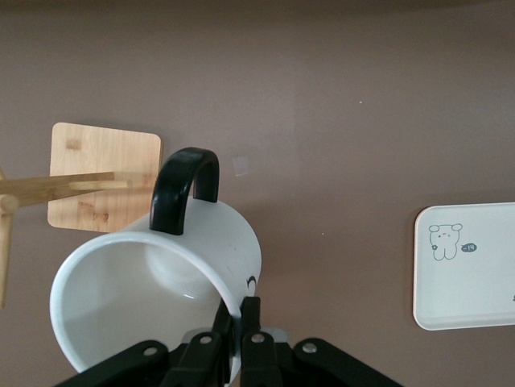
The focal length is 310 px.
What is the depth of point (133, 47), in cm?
46.3
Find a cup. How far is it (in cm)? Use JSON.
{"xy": [153, 280], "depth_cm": 20.8}
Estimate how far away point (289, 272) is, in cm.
51.8
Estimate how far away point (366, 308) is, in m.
0.534
